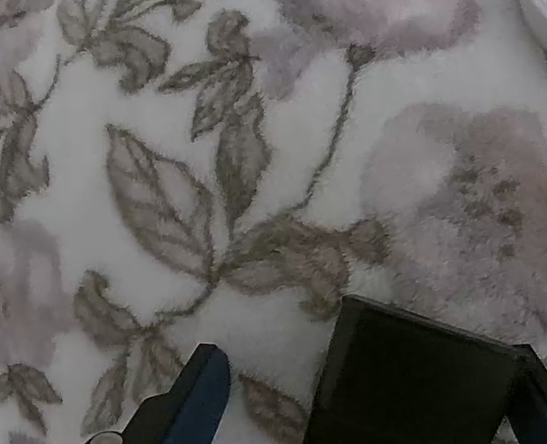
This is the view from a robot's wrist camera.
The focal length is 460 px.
Distance of the black charger near (x=404, y=419) from the lens? Answer in a sentence.
Answer: From the look of it, the black charger near (x=404, y=419) is 9.1 cm from the camera.
Guess how far the point at (x=174, y=10) is from the lens. Answer in a sentence.
Answer: The camera is separated from the point at (x=174, y=10) by 15.0 cm.
In this picture, how far from the camera is the point at (x=77, y=384)? Answer in a sentence.
Answer: The point at (x=77, y=384) lies at roughly 13.4 cm from the camera.
which one closer to camera, the point at (x=182, y=4) or the point at (x=264, y=294)? Answer in a sentence.
Answer: Comparing how far the point at (x=182, y=4) and the point at (x=264, y=294) are from the camera, the nearer is the point at (x=264, y=294).
So how far away from us is the point at (x=222, y=107) in this picture? Answer in a sentence.
Answer: The range from the camera to the point at (x=222, y=107) is 13.8 cm.
Depth to the point at (x=246, y=3), please. Answer in a sentence.
Answer: Seen from the camera, the point at (x=246, y=3) lies at a depth of 14.4 cm.
Please compute the straight-line distance between the black charger near (x=404, y=419) and the point at (x=174, y=10). Answer in a sentence.
Answer: The Euclidean distance from the black charger near (x=404, y=419) to the point at (x=174, y=10) measures 14.6 cm.
How far is the point at (x=163, y=408) from me, looking through this camera? Answer in a sentence.
Answer: From the lens, the point at (x=163, y=408) is about 8.7 cm away.
